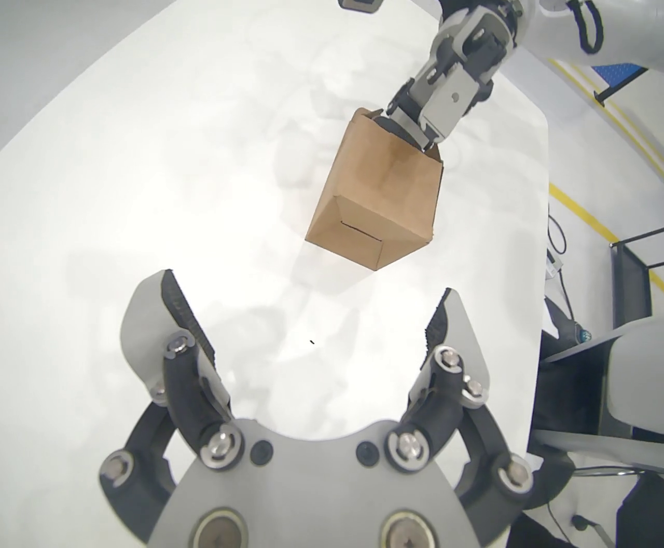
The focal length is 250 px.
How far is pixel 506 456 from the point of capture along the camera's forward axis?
64mm

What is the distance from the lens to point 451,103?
0.154m

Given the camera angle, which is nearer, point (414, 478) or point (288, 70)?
point (414, 478)

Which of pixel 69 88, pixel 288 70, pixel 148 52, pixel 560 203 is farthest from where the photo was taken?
pixel 560 203

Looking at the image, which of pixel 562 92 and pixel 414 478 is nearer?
pixel 414 478

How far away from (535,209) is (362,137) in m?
0.363

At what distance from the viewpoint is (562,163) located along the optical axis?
1.548 meters

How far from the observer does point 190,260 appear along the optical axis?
0.202 m

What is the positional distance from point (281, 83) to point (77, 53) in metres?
0.208

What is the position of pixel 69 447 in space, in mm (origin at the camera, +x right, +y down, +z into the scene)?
(-165, 112, 148)

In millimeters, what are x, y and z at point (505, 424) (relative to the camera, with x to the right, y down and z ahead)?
(208, 161, 261)

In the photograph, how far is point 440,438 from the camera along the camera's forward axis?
0.061 meters

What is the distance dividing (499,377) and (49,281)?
431 mm

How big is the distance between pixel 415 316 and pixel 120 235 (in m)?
0.276

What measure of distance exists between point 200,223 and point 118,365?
0.406ft

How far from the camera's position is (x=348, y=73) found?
0.312m

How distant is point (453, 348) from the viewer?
3.40 inches

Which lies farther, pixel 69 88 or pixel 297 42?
pixel 297 42

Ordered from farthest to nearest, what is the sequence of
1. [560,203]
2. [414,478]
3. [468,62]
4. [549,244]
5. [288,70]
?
[560,203] → [549,244] → [288,70] → [468,62] → [414,478]

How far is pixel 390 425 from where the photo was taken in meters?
0.062

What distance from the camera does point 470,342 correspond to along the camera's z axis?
3.59 inches

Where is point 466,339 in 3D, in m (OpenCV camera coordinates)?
(0.056, 0.023, 0.092)

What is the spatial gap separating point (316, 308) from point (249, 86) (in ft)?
0.814
